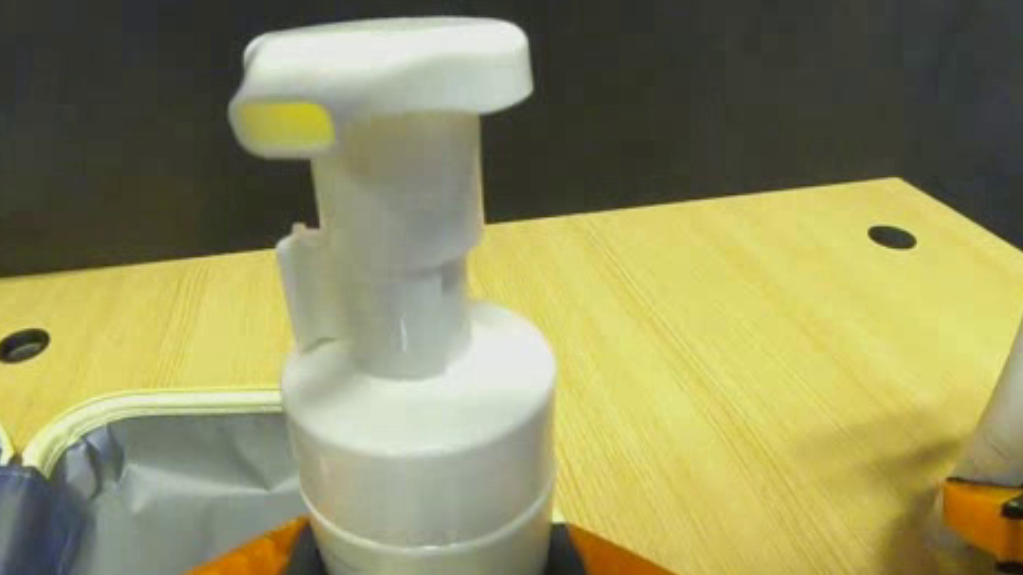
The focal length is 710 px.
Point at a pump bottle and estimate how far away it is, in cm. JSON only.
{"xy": [409, 429], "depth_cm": 9.9}
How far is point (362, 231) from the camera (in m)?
0.09
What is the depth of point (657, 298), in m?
0.58
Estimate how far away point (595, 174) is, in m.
0.70
